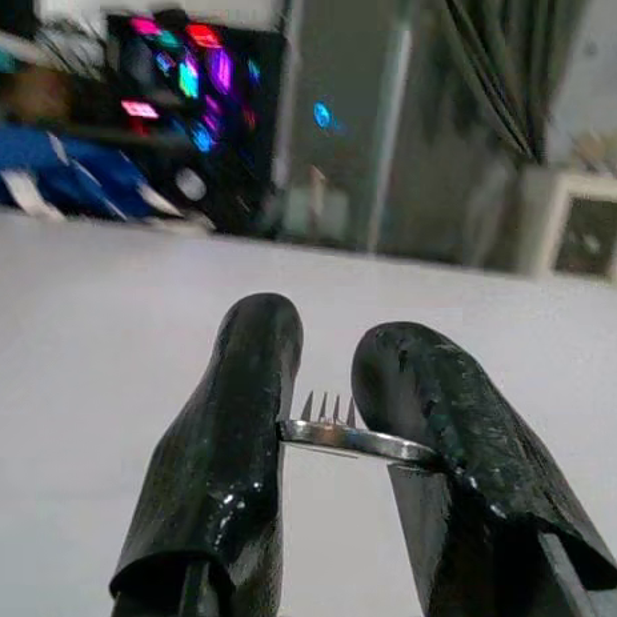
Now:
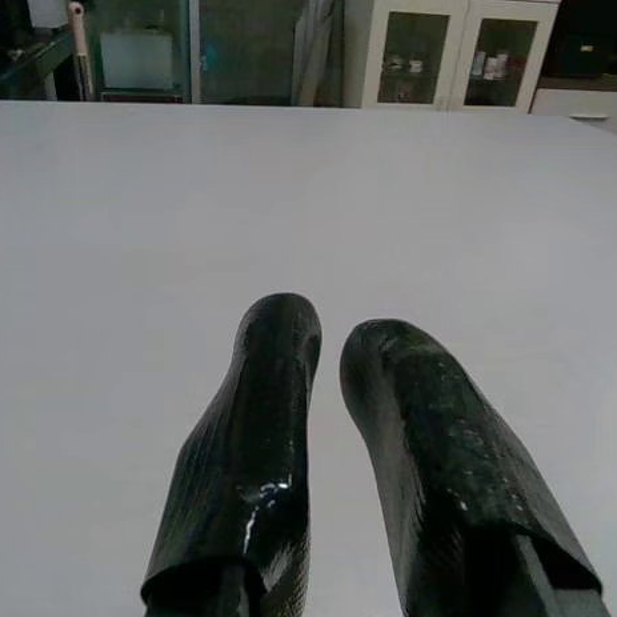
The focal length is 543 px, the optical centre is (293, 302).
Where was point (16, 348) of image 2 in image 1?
hidden
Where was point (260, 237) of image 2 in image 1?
[591, 395]
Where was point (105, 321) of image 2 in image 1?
hidden
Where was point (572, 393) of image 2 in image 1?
out of view
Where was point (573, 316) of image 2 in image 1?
out of view
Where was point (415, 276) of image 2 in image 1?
out of view
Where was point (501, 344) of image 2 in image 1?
out of view
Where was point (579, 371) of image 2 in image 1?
out of view
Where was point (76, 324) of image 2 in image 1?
hidden
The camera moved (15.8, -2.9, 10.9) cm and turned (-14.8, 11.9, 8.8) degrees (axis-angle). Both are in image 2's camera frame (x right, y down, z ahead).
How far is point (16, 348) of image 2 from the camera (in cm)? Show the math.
Same point in image 1: hidden, so can't triangulate
Depth ≈ 22.7 cm
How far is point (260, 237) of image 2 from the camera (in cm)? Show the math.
Same point in image 1: (591, 395)
Lens distortion: small
With the camera's turn undone = (591, 395) rotated by (14.8, -11.9, -8.8) degrees = (457, 217)
Parallax in x = 457 - 260 = 197 px
Pixels from centre = 457 - 293 = 164 px
Depth = (focal length · move right - pixels from centre · move ahead) / parallax = (543 · 15.8 - 164 · 10.9) / 197 = (8579.4 - 1787.6) / 197 = 6791.8 / 197 = 34.5 cm
